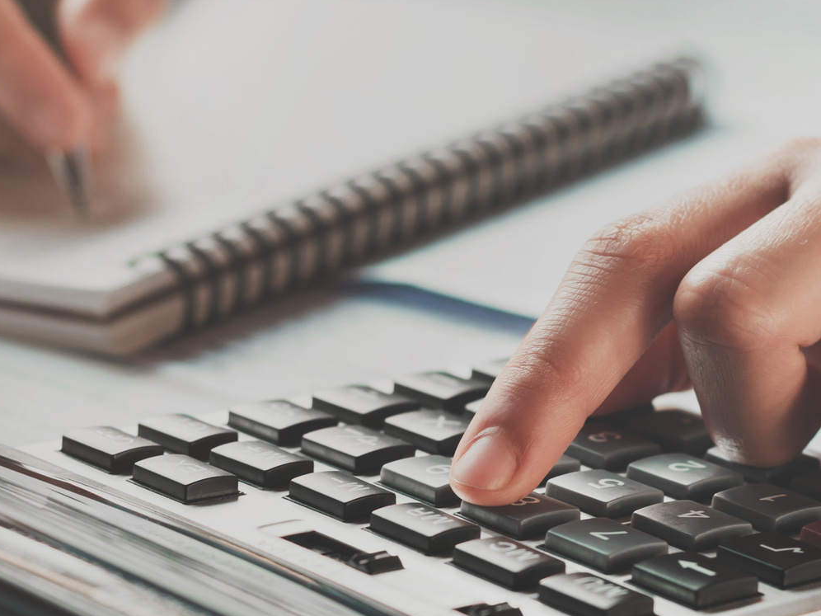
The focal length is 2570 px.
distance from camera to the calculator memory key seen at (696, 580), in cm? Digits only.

32.8

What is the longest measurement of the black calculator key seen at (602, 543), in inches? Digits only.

0.6

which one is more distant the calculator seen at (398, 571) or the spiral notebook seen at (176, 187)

spiral notebook

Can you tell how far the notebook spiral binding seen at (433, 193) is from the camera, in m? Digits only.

0.524

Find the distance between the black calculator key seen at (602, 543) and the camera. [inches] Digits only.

13.3

